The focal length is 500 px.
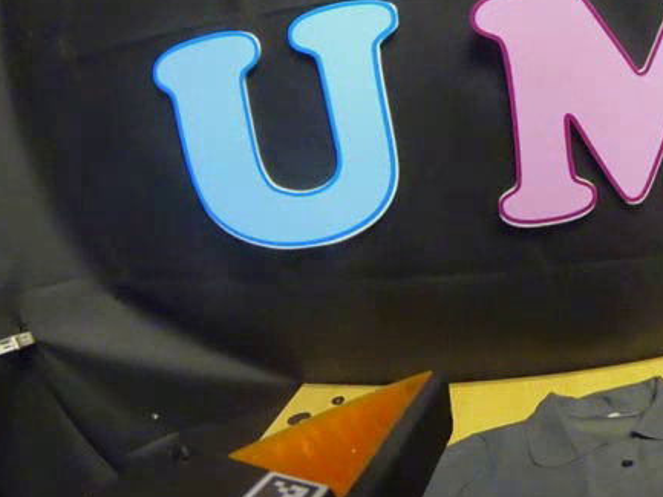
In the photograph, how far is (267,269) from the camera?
2.379ft

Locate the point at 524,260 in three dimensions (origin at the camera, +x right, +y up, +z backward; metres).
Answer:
(0.242, -0.021, -0.587)

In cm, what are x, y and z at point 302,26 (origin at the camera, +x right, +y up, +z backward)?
(-5.6, 29.0, -54.4)

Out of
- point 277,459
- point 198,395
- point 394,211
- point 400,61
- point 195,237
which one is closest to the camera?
point 277,459

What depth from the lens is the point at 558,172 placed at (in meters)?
0.514

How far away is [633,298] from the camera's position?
1.884 feet

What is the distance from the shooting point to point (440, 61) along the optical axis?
509 millimetres

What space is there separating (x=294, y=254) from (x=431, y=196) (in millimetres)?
221

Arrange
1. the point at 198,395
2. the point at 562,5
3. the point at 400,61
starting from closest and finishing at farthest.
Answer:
the point at 562,5
the point at 400,61
the point at 198,395

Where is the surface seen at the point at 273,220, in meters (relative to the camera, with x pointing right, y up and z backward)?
(-0.079, 0.038, -0.662)

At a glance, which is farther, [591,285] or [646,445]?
[591,285]

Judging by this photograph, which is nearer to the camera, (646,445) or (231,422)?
(646,445)

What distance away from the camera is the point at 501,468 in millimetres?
545

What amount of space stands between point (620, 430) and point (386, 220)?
1.398ft

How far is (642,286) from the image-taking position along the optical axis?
1.836ft

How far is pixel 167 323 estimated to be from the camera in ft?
2.784

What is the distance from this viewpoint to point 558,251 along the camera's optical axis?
567 mm

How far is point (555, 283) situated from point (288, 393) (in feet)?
1.834

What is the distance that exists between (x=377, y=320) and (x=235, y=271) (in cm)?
22.7

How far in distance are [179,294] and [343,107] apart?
453mm

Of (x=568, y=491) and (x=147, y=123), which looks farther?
(x=147, y=123)

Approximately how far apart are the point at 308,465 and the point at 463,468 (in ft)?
1.826

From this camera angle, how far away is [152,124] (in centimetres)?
66.8
